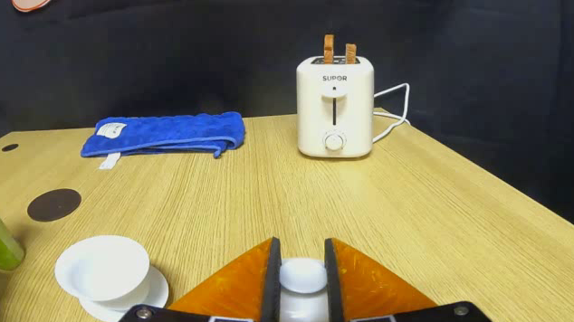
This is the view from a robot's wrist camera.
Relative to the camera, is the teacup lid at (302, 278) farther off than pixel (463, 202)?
no

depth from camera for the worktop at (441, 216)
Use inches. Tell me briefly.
The camera sees the worktop at (441, 216) at a depth of 11.8 in.

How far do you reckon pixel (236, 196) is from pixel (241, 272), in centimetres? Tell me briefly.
A string stretched from pixel (236, 196) to pixel (241, 272) would measure 26.1 cm.

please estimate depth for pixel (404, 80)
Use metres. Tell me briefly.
The distance between the lens and pixel (404, 80) is 0.691 m.

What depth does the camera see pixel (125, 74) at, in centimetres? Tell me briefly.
Pixel (125, 74) has a depth from the camera of 58.0 cm.

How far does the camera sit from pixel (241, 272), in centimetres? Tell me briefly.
Seen from the camera, pixel (241, 272) lies at a depth of 11.8 cm.

